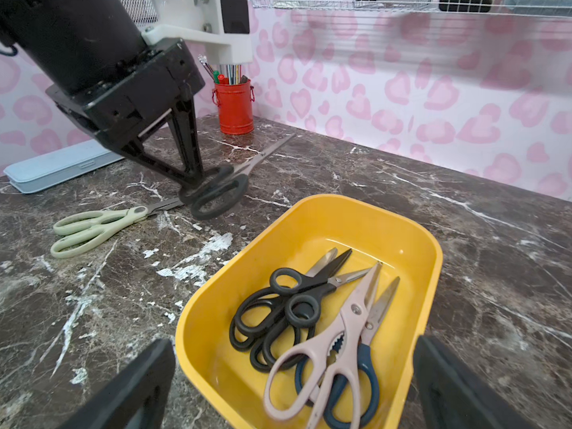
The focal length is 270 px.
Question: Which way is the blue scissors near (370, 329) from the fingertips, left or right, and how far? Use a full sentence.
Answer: For the fingers to line up with the blue scissors near (370, 329), the hand should shift 7.5 cm to the right.

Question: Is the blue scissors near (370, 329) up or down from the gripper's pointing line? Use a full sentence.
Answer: In the gripper's own frame, pointing straight at the blue scissors near (370, 329) requires the gripper to move down.

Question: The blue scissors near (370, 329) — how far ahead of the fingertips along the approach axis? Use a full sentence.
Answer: The approach-axis offset between the TCP and the blue scissors near (370, 329) is 11.5 cm.

